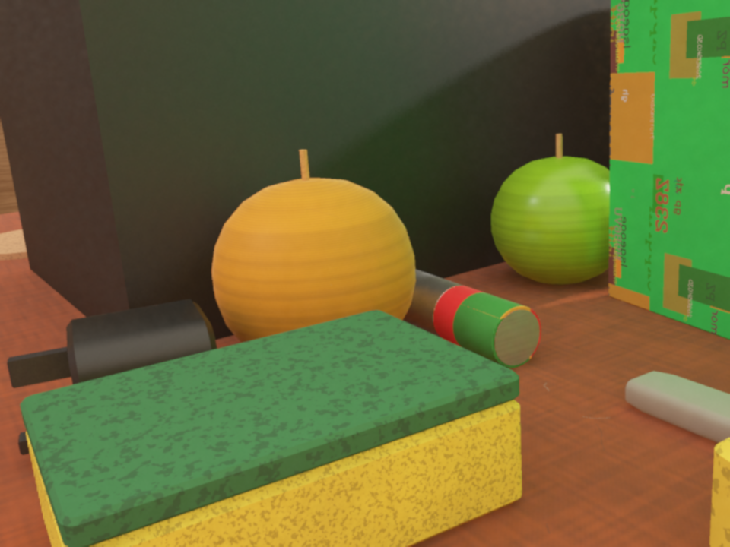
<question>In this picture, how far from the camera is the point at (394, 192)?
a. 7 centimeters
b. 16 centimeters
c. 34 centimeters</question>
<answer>c</answer>
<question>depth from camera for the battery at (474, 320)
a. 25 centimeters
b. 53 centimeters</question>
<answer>a</answer>
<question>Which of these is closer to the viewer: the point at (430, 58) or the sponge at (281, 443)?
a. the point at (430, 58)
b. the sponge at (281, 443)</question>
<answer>b</answer>
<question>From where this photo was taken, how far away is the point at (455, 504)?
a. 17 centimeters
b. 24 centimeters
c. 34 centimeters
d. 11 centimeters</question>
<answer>a</answer>
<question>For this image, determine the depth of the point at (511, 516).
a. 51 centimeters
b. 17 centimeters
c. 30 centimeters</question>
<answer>b</answer>
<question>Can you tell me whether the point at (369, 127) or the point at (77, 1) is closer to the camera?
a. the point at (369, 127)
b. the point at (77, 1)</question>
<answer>b</answer>
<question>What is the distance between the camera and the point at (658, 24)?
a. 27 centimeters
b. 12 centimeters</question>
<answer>a</answer>
